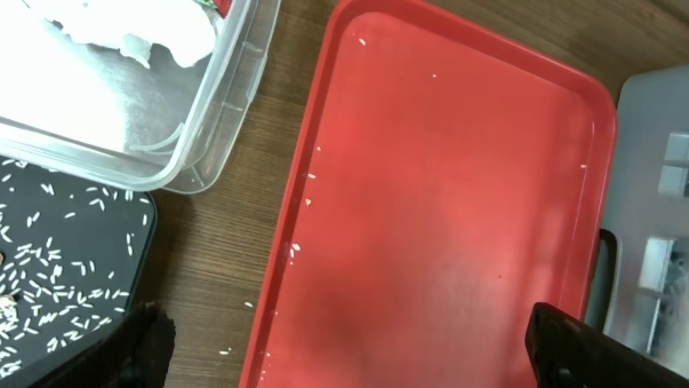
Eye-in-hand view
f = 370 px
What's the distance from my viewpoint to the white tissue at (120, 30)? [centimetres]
22.1 centimetres
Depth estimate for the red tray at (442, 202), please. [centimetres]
31.7 centimetres
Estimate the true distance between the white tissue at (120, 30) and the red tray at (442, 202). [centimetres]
26.1 centimetres
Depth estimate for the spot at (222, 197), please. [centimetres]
27.2 centimetres
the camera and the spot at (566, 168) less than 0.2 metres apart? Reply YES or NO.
NO
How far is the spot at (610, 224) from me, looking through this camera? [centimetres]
35.0 centimetres
